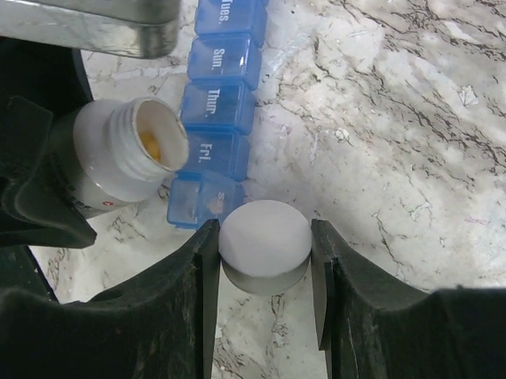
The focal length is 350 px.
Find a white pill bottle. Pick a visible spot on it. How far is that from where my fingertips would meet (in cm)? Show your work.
Where the fingertips would meet: pixel (267, 226), depth ~ 14.9 cm
White pill bottle: pixel (114, 150), depth ~ 14.6 cm
Ahead = object depth - fingertip depth = 14.6 - 14.9 = -0.3 cm
Right of the fingertips ~ -6.4 cm
Down from the fingertips ~ -3.2 cm
Straight-line distance = sqrt(ahead**2 + right**2 + down**2) = sqrt((-0.3)**2 + (-6.4)**2 + (-3.2)**2) = 7.2 cm
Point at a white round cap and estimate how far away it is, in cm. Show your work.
Pixel: (265, 237)
Edge pixels: (265, 201), (265, 295)
Apparent size = 295 - 201 = 94 px
True size ~ 3.9 cm
Depth = focal length * true size / apparent size = 350 * 3.9 / 94 = 14.5 cm
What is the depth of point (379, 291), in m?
0.074
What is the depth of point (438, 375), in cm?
3.7
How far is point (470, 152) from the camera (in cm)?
17.8
